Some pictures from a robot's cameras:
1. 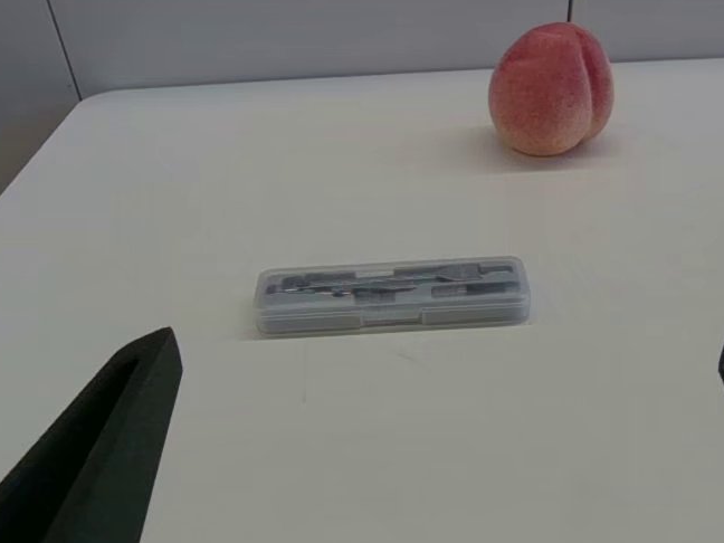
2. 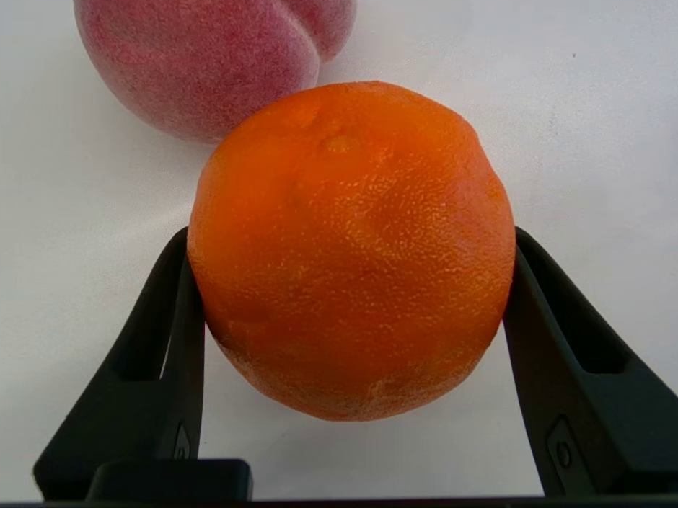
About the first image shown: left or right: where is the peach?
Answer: right
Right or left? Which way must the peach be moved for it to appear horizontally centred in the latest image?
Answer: right
